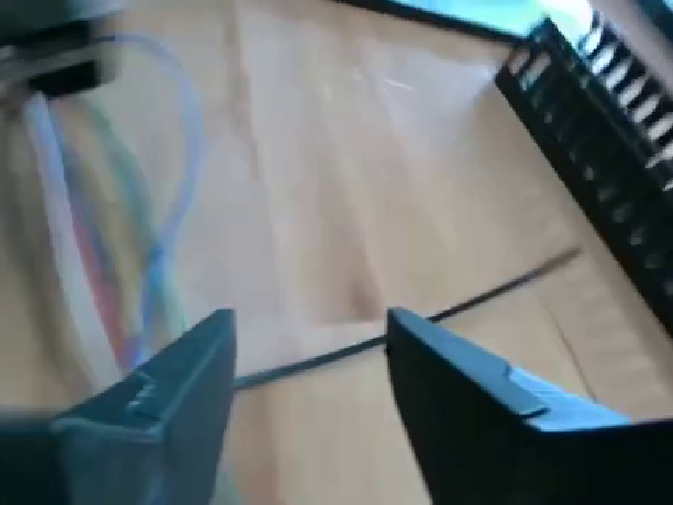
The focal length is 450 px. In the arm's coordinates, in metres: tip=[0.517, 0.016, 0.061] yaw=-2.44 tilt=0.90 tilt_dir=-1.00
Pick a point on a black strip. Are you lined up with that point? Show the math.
Black strip: pixel (258, 379)
Where the gripper would land if it went straight down: (264, 399)
Offset right in the image ≈ -0.002 m
Offset up in the image ≈ 0.007 m
Image right, in the arm's axes = (cos(yaw), sin(yaw)) = (cos(-2.44), sin(-2.44)) = (-0.764, -0.645)
Image up, in the arm's axes = (-sin(yaw), cos(yaw)) = (0.645, -0.764)
Move = offset right * image right + offset up * image up = -0.002 * (-0.764, -0.645) + 0.007 * (0.645, -0.764) = (0.006, -0.004) m
Target = tip + move = (0.517, 0.016) + (0.006, -0.004) = (0.523, 0.012) m
Distance to move = sqrt(0.006^2 + (-0.004)^2) = 0.007 m
Lined up (within 0.02 m)? 0.007 < 0.02, so yes
